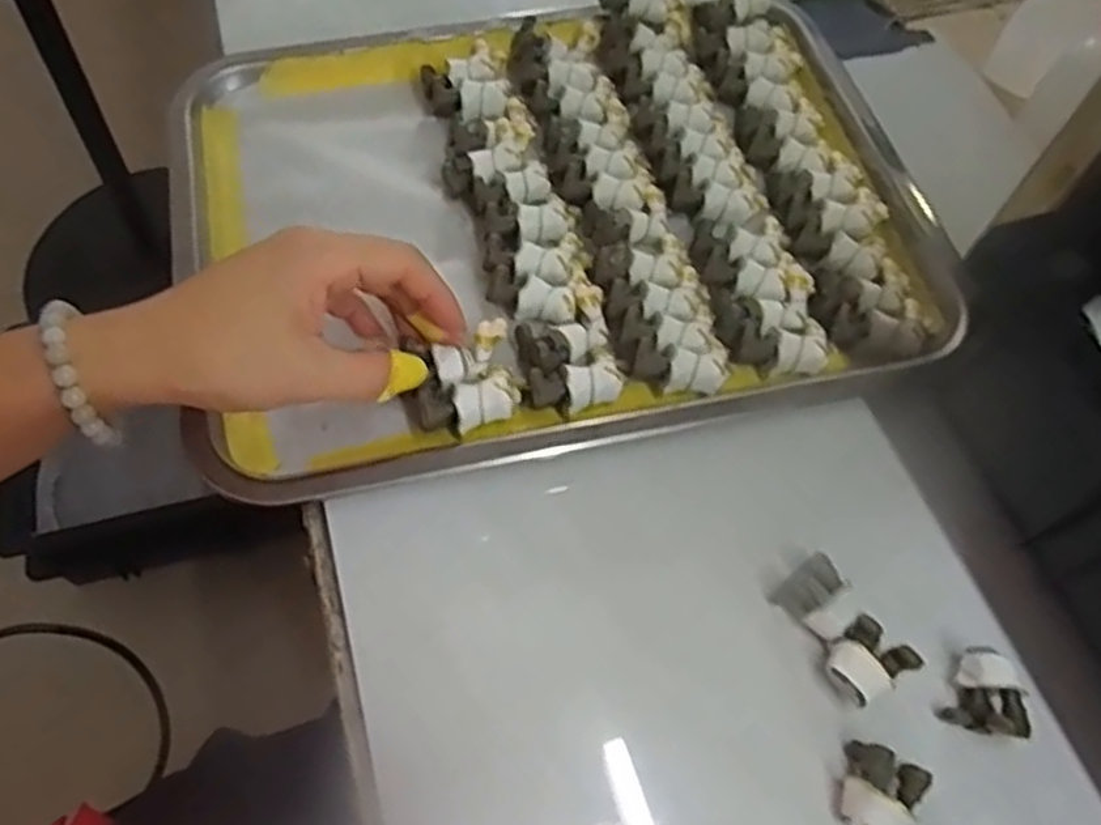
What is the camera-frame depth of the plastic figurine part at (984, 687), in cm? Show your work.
Opposite edges: (937, 713), (1028, 713)
Actual span across the line of sight ~ 3.2 cm
Apparent span = 1028 - 937 = 91 px
Focal length ~ 880 px
Distance from the camera = focal length * actual span / apparent span = 880 * 3.2 / 91 = 30.9 cm
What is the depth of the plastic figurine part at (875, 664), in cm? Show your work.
Opposite edges: (854, 701), (911, 646)
Actual span across the line of sight ~ 2.9 cm
Apparent span = sqrt((911 - 854)**2 + (701 - 646)**2) = 79 px
Distance from the camera = focal length * actual span / apparent span = 880 * 2.9 / 79 = 32.3 cm
